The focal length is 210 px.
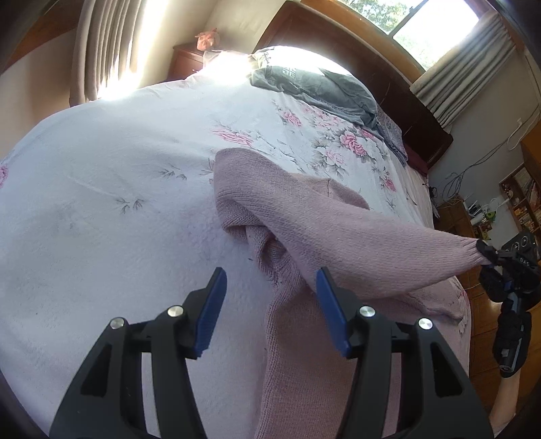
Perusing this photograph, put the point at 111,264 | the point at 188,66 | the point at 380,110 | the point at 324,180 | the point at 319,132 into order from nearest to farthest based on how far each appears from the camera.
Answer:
1. the point at 111,264
2. the point at 324,180
3. the point at 319,132
4. the point at 188,66
5. the point at 380,110

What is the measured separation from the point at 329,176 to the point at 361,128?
1.841ft

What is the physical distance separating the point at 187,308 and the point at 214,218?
148 millimetres

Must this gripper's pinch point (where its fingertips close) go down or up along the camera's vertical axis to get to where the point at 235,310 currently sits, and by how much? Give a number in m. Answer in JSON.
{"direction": "down", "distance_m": 0.042}

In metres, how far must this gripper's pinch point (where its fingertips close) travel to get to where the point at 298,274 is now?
0.059

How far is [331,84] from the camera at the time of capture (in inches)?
35.28

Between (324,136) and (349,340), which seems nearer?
(349,340)

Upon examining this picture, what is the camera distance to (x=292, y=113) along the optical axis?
753mm

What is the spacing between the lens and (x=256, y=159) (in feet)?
0.656

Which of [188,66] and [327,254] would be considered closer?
[327,254]

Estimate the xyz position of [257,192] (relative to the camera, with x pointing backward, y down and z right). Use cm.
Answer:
(-17.7, -2.5, -1.3)

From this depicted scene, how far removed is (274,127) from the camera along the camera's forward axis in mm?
611

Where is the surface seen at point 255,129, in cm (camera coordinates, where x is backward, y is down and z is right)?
(-53.1, -25.4, -4.6)

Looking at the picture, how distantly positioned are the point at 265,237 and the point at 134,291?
0.436 feet

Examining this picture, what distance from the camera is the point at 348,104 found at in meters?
0.949

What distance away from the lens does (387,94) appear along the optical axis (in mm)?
1195

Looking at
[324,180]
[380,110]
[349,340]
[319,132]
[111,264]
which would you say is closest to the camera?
[349,340]

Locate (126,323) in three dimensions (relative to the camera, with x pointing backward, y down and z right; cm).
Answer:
(-6.3, 4.3, -6.1)

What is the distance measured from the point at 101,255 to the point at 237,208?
145mm

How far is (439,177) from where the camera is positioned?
5.403 feet

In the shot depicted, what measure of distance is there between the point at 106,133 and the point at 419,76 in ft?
6.358

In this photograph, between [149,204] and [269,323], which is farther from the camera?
[149,204]

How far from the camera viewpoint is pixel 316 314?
180 millimetres

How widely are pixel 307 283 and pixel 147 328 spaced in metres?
0.129

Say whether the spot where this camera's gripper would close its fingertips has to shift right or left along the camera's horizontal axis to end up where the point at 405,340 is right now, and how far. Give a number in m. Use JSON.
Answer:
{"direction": "right", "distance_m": 0.055}

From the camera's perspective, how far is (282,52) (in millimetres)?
832

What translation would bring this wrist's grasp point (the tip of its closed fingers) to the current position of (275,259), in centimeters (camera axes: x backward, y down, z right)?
(-6.3, 0.1, 0.4)
